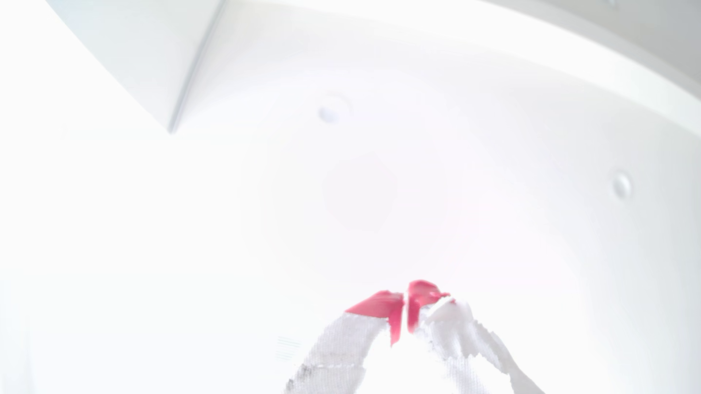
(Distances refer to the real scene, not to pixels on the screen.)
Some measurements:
1. How far off is pixel (560, 33) from pixel (299, 127)? Roughly is fine.
Looks like 188 mm.
2. Pixel (299, 127) is how far from the camera? Roughly is fine.
About 253 mm.
3. How far from the camera would you say pixel (357, 156) is? Roughly is fine.
Pixel (357, 156) sits about 252 mm away.
4. Which is the closer of the two, pixel (160, 307) or pixel (550, 162)?
Should be pixel (160, 307).
5. How far do you reckon pixel (550, 162) is from pixel (357, 156)? Roughly is fine.
About 121 mm apart.
6. Pixel (560, 33) is how far from the camera? Roughly is fine.
The camera is 263 mm from pixel (560, 33).
7. how far away is pixel (343, 227) from the camera in this shot
Roughly is fine.
243 mm, roughly.
